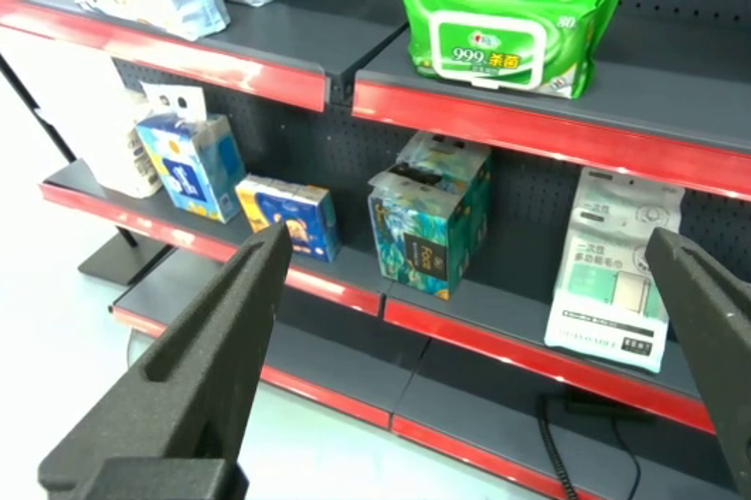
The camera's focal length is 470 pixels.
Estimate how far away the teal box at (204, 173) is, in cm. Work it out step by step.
Actual size ~ 19.1 cm
Opposite edges: (178, 116), (226, 220)
Apparent size = sqrt((226 - 178)**2 + (220 - 116)**2) = 115 px
Depth = focal length * actual size / apparent size = 470 * 19.1 / 115 = 78.1 cm
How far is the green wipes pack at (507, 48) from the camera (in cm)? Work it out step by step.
Actual size ~ 18.1 cm
Opposite edges: (410, 48), (594, 48)
Apparent size = 594 - 410 = 184 px
Depth = focal length * actual size / apparent size = 470 * 18.1 / 184 = 46.2 cm
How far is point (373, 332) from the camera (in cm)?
110.0
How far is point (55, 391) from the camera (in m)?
1.090
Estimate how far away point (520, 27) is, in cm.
41.9
